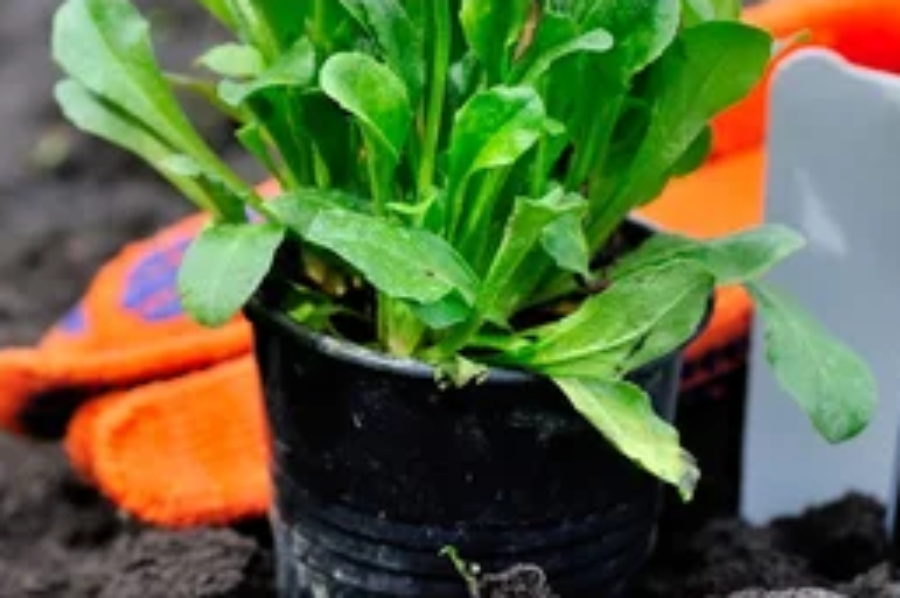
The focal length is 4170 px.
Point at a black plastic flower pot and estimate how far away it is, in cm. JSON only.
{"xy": [435, 498], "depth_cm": 86.3}
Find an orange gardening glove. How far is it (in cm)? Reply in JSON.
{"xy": [208, 379], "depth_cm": 95.4}
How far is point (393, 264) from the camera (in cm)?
82.9
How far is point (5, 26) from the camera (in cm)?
124.8
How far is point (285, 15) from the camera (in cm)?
86.6
